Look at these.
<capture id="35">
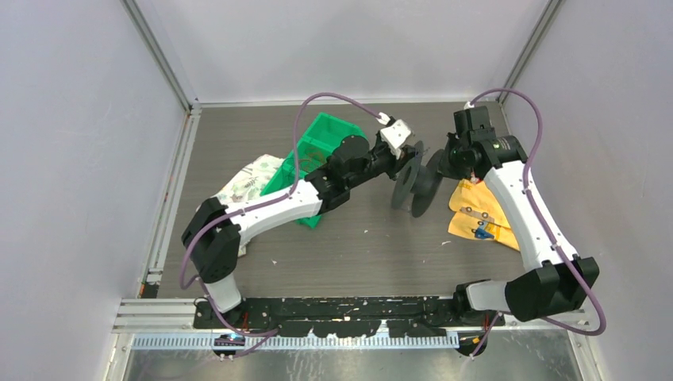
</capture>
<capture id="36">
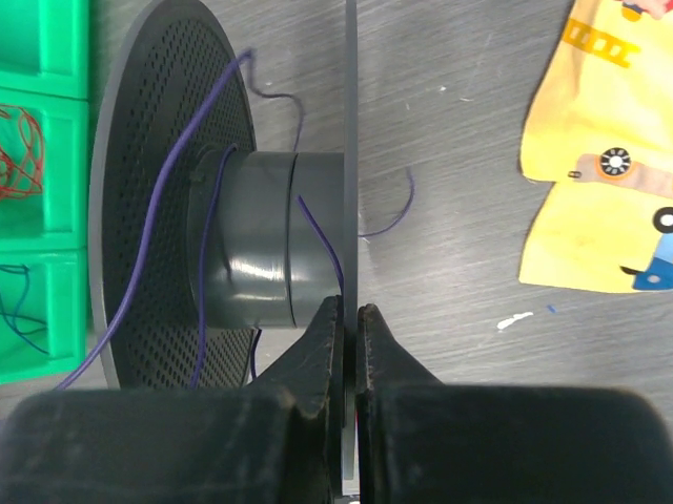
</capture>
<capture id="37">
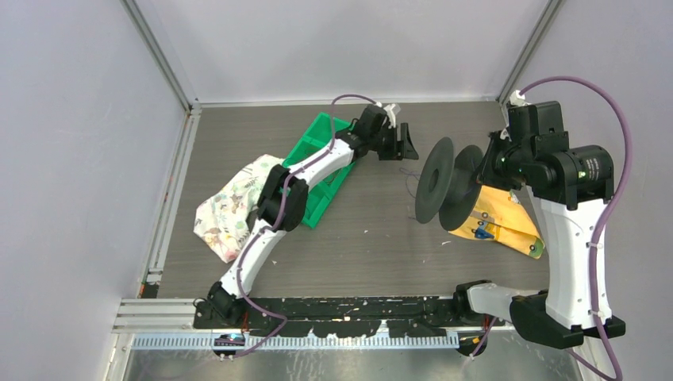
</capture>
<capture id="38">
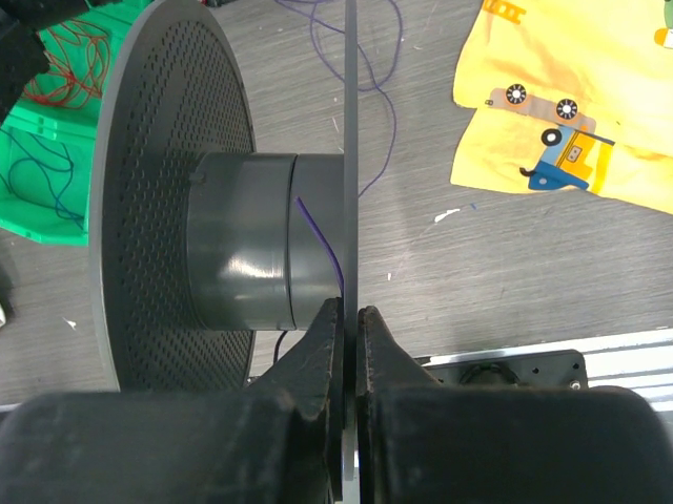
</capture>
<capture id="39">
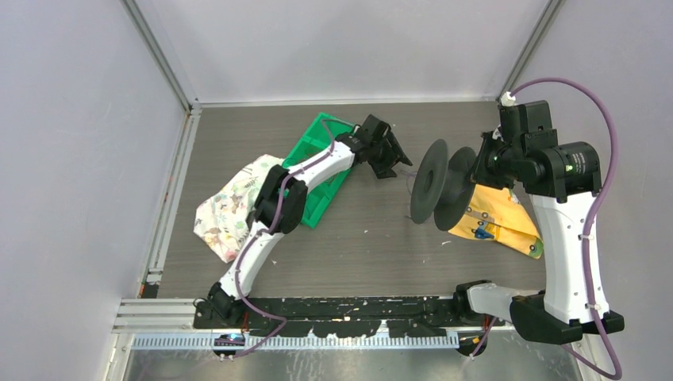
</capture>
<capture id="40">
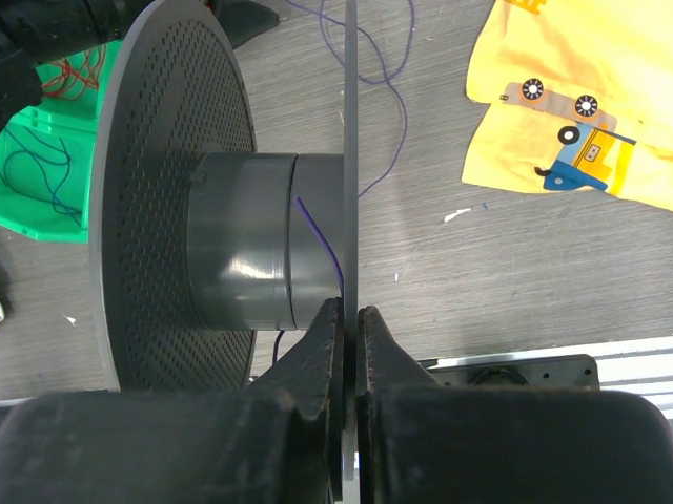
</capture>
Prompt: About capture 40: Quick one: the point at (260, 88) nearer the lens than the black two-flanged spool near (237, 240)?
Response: no

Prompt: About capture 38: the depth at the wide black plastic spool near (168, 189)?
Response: 0.152 m

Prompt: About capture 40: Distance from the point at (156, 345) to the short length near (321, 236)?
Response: 0.065 m

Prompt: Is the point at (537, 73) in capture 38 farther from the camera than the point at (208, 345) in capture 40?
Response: yes

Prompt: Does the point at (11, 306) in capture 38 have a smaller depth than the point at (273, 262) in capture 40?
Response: no

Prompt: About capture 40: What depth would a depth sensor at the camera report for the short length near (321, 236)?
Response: 0.163 m

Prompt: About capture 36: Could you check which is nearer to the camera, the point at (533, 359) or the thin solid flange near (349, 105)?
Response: the thin solid flange near (349, 105)

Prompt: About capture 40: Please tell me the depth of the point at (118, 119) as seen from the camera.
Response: 0.124 m

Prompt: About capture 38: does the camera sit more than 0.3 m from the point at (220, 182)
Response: no

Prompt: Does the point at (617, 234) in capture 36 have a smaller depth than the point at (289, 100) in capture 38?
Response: yes

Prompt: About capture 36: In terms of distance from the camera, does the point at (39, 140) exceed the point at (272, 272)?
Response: yes

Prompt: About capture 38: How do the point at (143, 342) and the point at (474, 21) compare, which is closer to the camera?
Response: the point at (143, 342)

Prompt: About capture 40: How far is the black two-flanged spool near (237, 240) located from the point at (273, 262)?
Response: 0.015 m

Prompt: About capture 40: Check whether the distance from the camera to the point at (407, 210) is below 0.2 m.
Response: no

